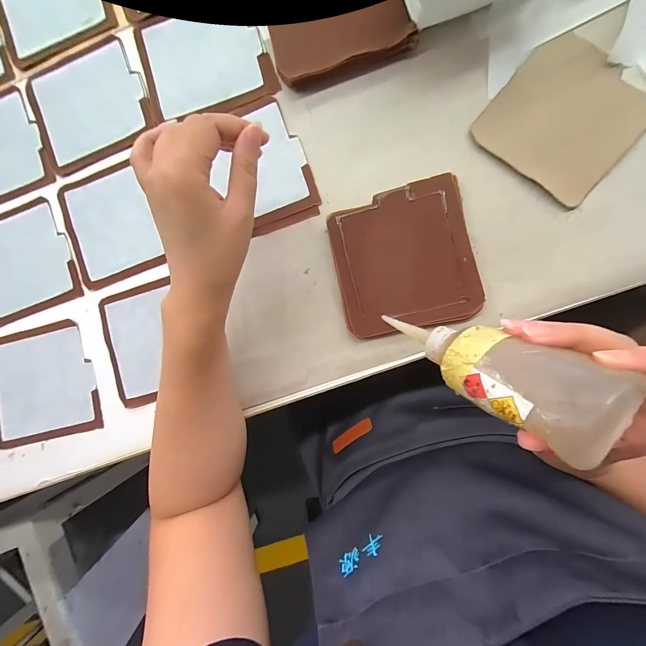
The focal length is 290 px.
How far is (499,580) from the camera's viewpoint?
17.7 centimetres

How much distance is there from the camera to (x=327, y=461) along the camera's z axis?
40.6cm

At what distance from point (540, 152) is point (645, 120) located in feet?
0.31

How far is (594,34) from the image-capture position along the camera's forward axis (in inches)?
10.58

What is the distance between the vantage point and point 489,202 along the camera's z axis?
28.3 cm

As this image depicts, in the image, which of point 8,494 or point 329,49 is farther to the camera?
point 8,494

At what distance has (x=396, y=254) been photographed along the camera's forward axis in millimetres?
290

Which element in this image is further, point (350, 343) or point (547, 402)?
point (350, 343)

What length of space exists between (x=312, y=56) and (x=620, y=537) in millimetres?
463

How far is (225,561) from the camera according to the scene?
0.24 m

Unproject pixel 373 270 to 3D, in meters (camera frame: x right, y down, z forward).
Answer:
(0.050, -0.052, 0.292)

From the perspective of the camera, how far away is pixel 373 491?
0.895 feet

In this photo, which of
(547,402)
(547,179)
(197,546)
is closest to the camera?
(547,402)

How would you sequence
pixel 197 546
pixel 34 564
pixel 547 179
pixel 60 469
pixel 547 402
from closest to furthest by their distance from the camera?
1. pixel 547 402
2. pixel 197 546
3. pixel 547 179
4. pixel 60 469
5. pixel 34 564

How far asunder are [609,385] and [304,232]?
0.26 m

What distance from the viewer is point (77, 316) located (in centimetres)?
32.7

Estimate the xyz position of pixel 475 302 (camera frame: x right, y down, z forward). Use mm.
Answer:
(145, -19, 278)

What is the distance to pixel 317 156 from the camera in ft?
1.00

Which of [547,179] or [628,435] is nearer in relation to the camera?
[628,435]

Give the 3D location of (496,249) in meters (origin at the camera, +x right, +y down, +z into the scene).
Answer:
(0.170, -0.072, 0.285)

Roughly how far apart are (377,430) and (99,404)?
1.065 ft

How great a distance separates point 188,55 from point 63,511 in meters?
0.69

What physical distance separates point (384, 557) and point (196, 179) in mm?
283
